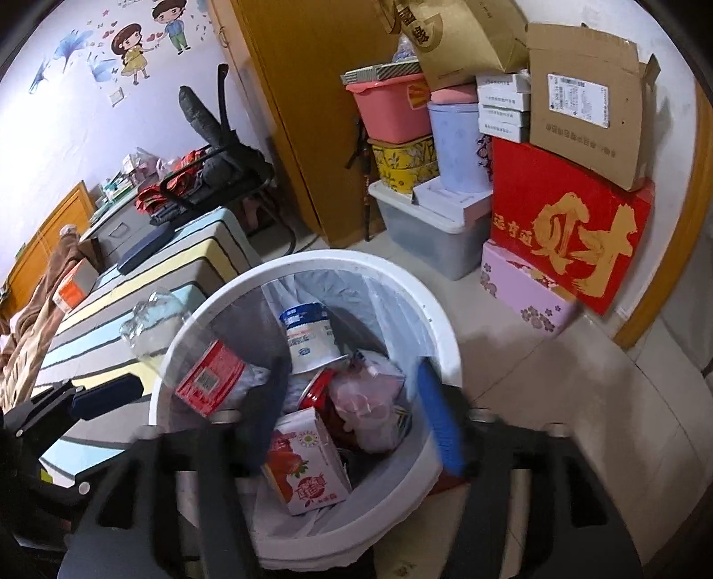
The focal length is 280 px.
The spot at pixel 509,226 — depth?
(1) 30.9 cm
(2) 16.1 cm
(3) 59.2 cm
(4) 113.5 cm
3
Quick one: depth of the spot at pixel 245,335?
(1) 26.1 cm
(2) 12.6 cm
1
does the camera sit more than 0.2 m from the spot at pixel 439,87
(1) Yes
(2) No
1
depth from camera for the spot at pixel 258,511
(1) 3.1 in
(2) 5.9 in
2
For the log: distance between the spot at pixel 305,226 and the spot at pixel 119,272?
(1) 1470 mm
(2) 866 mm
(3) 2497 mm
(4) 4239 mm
2
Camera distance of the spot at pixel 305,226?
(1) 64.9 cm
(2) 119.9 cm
2
